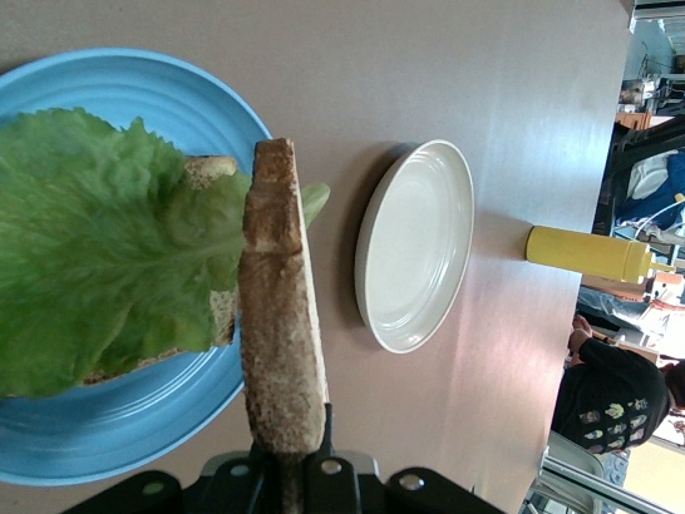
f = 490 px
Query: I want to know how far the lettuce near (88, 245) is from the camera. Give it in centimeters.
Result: 20.0 cm
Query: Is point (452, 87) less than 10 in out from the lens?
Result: no
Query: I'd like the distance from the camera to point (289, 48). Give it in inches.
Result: 11.9 in
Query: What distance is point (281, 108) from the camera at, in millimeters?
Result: 308 mm
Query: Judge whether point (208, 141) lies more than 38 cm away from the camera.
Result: no
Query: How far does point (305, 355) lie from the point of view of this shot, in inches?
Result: 4.6 in
